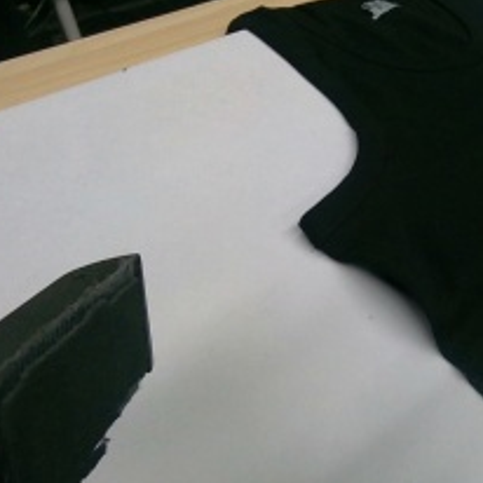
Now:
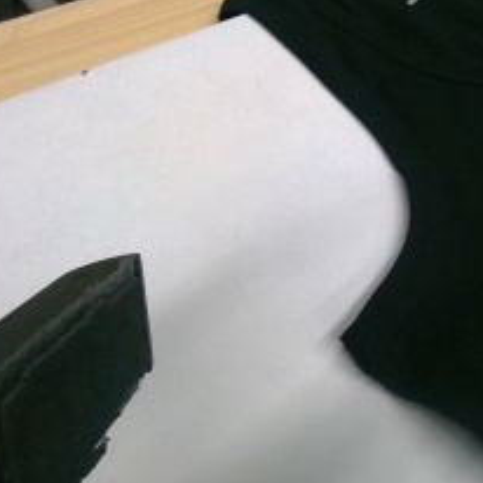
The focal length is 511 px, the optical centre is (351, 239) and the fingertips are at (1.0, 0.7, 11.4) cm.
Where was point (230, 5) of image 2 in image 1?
[235, 25]
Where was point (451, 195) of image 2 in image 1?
[390, 141]
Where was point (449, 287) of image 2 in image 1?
[381, 196]
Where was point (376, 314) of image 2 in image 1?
[325, 210]
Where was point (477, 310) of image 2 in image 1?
[400, 211]
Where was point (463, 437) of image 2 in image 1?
[381, 284]
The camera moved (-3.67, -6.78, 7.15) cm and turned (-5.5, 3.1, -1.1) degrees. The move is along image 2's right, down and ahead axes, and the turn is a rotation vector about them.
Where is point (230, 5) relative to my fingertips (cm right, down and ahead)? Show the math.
In image 1: (235, 25)
Lens distortion: small
Without the rotation = (235, 25) rotated by (5.5, -3.1, 1.1) degrees = (204, -42)
Shift in y = -42 - 5 = -47 px
Pixels from centre = -42 - 239 = -281 px
Depth = (focal length * move down - pixels from centre * move ahead) / shift = (511 * (-6.78) - (-281) * 7.15) / (-47) = (-3464.58 - (-2009.15)) / (-47) = -1455.43 / (-47) = 31.0 cm
Right of the camera: about -7.4 cm
Down from the camera: about -14.3 cm
From the fingertips = (right, down, depth) - fingertips = (-7.4, -14.3, 31.0) - (1.0, 0.7, 11.4) = (-8.4, -15.0, 19.6) cm
Would closing now pinch that exact spot? no
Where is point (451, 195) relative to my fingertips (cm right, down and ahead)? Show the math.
In image 1: (390, 141)
Lens distortion: small
Without the rotation = (390, 141) rotated by (5.5, -3.1, 1.1) degrees = (365, 90)
Shift in y = 90 - 195 = -105 px
Pixels from centre = 90 - 239 = -149 px
Depth = (focal length * move down - pixels from centre * move ahead) / shift = (511 * (-6.78) - (-149) * 7.15) / (-105) = (-3464.58 - (-1065.35)) / (-105) = -2399.23 / (-105) = 22.8 cm
Right of the camera = (x - centre x) * depth / focal length = (451 - 351) * 22.8 / 511 = 4.5 cm
Down from the camera = (y - centre y) * depth / focal length = (195 - 239) * 22.8 / 511 = -2.0 cm
From the fingertips = (right, down, depth) - fingertips = (4.5, -2.0, 22.8) - (1.0, 0.7, 11.4) = (3.5, -2.7, 11.4) cm
Would closing now pinch that exact spot? no
